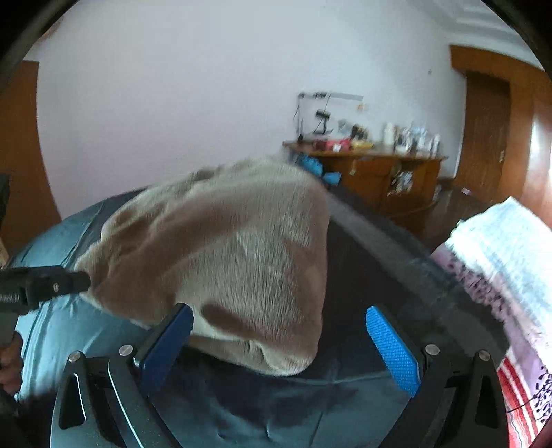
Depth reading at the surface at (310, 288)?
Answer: 14.4 cm
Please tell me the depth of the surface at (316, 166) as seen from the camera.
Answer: 151.3 cm
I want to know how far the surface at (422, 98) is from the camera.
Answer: 182.9 cm
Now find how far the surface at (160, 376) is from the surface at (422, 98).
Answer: 322.8 cm
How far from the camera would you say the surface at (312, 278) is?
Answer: 15.3 cm
